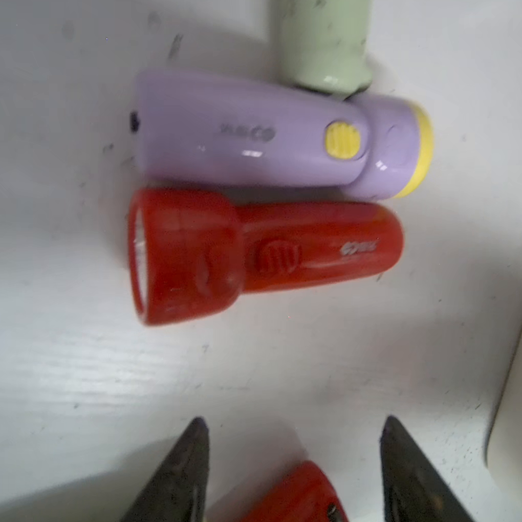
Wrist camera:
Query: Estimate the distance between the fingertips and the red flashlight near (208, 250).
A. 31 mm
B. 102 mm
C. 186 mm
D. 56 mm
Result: D
